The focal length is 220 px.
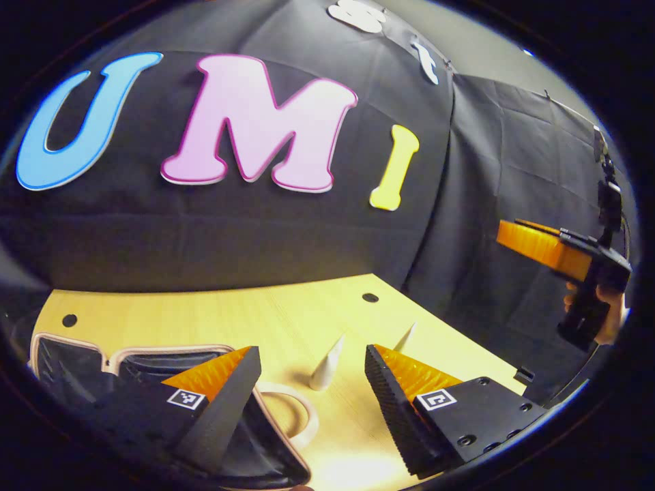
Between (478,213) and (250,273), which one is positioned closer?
(250,273)

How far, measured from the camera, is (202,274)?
43.7 cm

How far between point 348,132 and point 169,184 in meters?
0.406

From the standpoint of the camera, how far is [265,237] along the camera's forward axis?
0.487 meters

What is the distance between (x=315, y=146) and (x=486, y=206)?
2.404 ft

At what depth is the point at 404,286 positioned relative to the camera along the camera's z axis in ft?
3.185

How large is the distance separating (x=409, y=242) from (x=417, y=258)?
6.55 inches

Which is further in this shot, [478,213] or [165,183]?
[478,213]

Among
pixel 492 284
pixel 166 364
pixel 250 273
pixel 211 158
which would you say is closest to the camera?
pixel 166 364

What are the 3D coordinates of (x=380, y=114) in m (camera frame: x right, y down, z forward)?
(0.146, -0.392, 0.471)

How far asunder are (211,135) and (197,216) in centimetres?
18.1

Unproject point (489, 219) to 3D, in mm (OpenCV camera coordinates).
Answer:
(661, -123, 705)

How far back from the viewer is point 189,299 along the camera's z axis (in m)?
0.431

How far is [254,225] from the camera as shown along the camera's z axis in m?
0.454

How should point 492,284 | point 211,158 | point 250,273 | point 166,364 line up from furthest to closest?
point 492,284 → point 250,273 → point 211,158 → point 166,364

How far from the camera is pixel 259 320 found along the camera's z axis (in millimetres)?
454

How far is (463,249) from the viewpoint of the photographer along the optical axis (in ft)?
2.613

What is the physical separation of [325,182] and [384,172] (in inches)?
8.07

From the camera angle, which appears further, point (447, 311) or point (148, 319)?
point (447, 311)

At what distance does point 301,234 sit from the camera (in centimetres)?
53.5

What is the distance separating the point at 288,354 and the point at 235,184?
0.399m

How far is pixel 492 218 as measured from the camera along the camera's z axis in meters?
0.693

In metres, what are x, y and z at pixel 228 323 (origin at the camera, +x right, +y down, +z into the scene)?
(-0.215, 0.194, 0.414)
